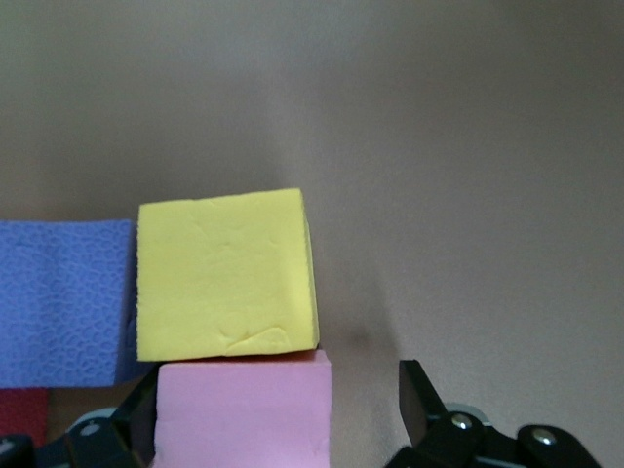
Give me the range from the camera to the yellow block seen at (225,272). The yellow block seen at (225,272) sits about 13.8 centimetres away.
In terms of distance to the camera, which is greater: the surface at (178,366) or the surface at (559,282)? That would be the surface at (559,282).
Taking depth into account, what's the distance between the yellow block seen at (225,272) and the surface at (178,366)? Roughly 3.6 centimetres.
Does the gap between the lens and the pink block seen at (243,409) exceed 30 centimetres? No
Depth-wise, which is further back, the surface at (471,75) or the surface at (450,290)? That would be the surface at (471,75).
